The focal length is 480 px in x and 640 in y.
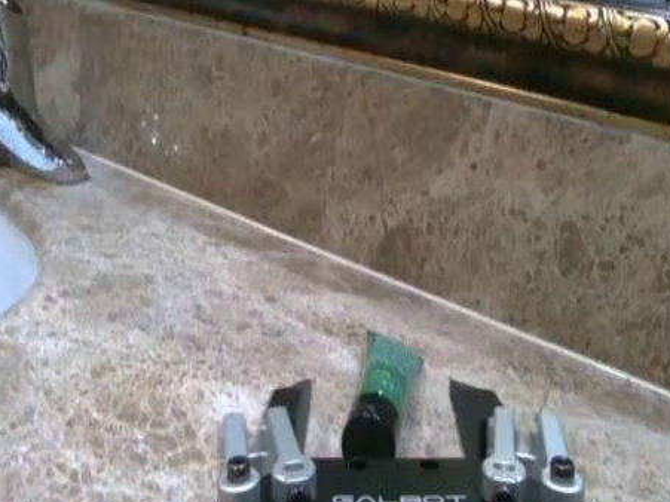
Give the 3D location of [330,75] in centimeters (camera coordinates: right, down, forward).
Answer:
(-0.3, -10.7, 39.5)

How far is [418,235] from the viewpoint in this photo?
380 mm

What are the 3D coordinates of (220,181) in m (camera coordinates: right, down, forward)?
(-0.107, -0.049, 0.462)

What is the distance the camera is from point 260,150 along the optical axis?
43.7 centimetres

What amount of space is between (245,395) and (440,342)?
0.457 feet

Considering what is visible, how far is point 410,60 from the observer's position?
0.364 m

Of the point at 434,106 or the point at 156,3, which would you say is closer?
the point at 434,106

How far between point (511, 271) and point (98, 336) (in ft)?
0.893

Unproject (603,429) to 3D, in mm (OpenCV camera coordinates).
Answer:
(155, 77, 271)

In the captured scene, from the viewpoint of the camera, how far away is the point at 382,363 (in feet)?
0.824

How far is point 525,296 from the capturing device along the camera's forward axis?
34.9 centimetres

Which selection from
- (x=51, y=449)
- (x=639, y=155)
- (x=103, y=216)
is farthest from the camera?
(x=103, y=216)

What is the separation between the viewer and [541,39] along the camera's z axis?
1.022 ft

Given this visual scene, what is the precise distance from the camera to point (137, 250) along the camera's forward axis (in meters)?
0.364

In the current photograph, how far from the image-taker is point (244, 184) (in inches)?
17.71

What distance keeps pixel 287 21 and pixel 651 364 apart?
336 millimetres

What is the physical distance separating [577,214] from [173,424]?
0.893 feet

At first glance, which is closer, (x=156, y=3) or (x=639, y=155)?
(x=639, y=155)

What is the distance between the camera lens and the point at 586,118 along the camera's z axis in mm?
315

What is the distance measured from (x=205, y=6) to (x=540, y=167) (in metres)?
0.308

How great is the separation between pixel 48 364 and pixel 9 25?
31.1cm

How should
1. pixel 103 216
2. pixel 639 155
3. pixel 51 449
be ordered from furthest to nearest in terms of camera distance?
pixel 103 216 > pixel 639 155 > pixel 51 449
